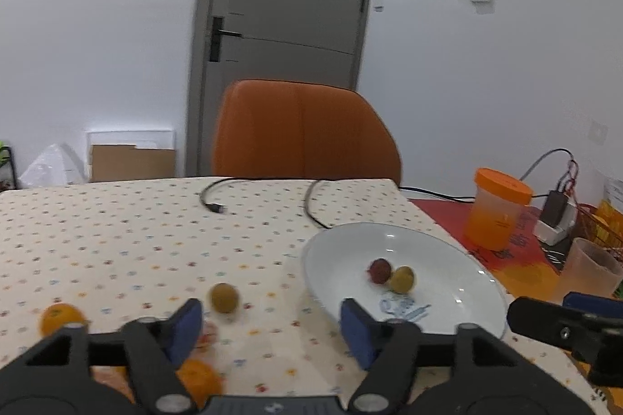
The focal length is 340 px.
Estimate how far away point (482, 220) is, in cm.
44.3
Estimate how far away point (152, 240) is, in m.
0.363
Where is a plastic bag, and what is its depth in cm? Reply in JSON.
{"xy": [54, 169], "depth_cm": 132.0}
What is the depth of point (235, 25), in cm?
141.4
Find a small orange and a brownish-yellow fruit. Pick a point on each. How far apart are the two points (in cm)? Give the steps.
Small orange: pixel (61, 314), depth ~ 20.7 cm
Brownish-yellow fruit: pixel (222, 295), depth ~ 27.6 cm
Offset across the image ~ 11.3 cm
Depth offset = 27.6 - 20.7 = 6.9 cm
Distance = sqrt(offset across the image**2 + depth offset**2) = sqrt(11.3**2 + 6.9**2) = 13.2 cm
